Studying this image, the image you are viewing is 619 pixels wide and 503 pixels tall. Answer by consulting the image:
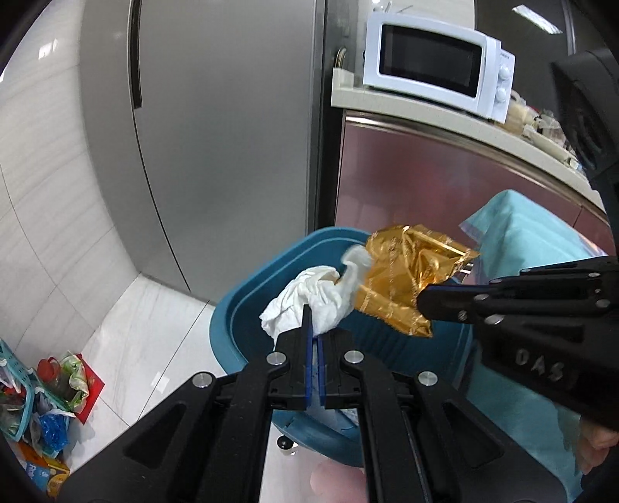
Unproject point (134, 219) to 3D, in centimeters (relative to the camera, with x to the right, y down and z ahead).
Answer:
(-65.2, -11.4, 69.8)

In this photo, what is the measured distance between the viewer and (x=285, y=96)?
1.237 ft

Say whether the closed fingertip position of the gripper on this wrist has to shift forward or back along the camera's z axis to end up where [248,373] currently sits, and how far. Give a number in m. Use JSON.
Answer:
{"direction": "back", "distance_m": 0.059}

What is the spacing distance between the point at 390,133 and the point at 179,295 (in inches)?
40.82

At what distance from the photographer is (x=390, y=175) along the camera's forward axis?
48.3cm

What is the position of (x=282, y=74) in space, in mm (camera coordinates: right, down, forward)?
(-52, -324, 347)

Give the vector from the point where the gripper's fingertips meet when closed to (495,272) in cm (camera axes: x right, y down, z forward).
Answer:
(19.1, -1.2, 6.1)

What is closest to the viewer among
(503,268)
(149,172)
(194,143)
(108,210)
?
(503,268)

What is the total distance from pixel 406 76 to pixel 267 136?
413 millimetres

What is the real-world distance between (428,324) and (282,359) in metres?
0.101

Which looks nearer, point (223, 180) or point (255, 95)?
point (255, 95)

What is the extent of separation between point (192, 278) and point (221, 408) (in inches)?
34.80

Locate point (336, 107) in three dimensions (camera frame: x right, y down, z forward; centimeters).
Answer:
(5.4, -31.2, 45.2)

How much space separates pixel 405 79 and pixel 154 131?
2.196ft

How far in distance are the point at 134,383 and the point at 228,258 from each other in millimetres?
670

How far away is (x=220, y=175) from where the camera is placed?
52.0cm

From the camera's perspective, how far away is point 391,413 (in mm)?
53

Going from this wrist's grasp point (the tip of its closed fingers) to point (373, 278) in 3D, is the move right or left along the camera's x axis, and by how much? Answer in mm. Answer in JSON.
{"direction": "right", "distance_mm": 39}

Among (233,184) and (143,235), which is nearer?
(233,184)

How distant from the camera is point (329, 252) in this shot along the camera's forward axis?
0.279 m

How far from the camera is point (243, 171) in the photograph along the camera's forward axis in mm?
501

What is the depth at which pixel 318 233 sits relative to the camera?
26.9cm

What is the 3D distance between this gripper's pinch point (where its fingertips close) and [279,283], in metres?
0.115

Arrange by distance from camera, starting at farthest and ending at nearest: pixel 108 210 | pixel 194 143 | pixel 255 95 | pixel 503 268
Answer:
1. pixel 108 210
2. pixel 194 143
3. pixel 255 95
4. pixel 503 268

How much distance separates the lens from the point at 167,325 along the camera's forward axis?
33.25 inches

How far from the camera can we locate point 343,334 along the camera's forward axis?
102 millimetres

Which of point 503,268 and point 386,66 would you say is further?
point 386,66
